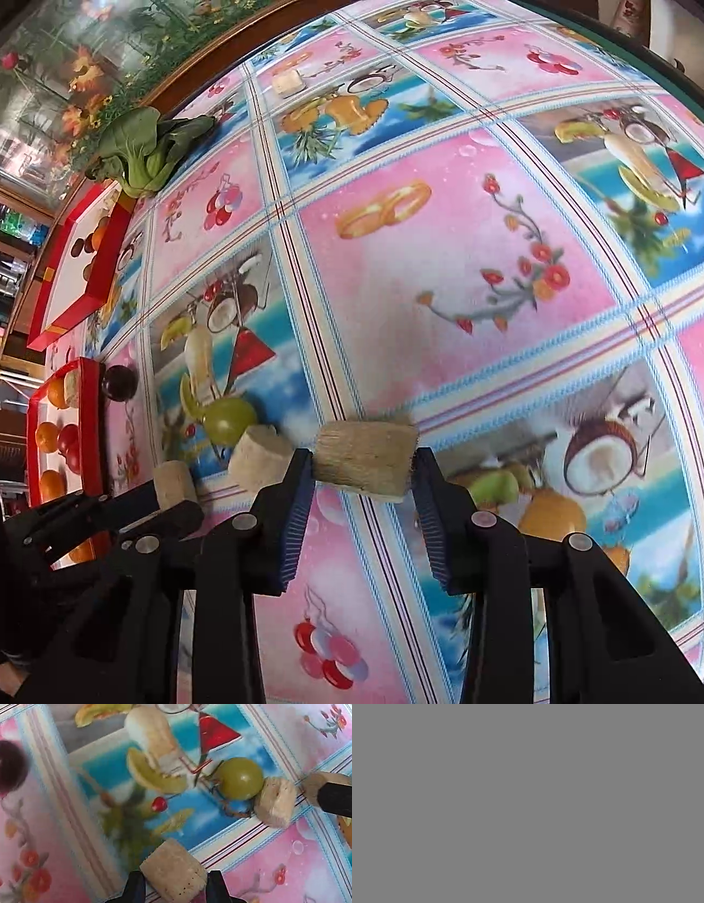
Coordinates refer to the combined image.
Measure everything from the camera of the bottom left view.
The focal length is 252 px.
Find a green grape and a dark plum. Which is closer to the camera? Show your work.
Green grape: at (241, 778), depth ≈ 13.4 cm
Dark plum: at (5, 765), depth ≈ 10.5 cm
Comparison: 10.5 < 13.4
Closer: dark plum
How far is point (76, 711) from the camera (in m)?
0.143
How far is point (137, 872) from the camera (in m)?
0.113
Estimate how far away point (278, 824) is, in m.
0.140
